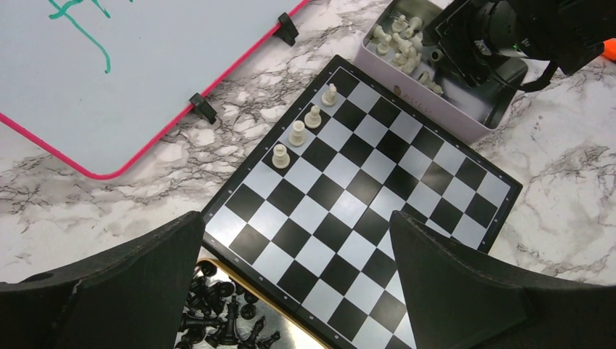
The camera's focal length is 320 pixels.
The board located at column 296, row 218 lies ahead of the gripper tips, along the gripper axis, by 10.6 centimetres.
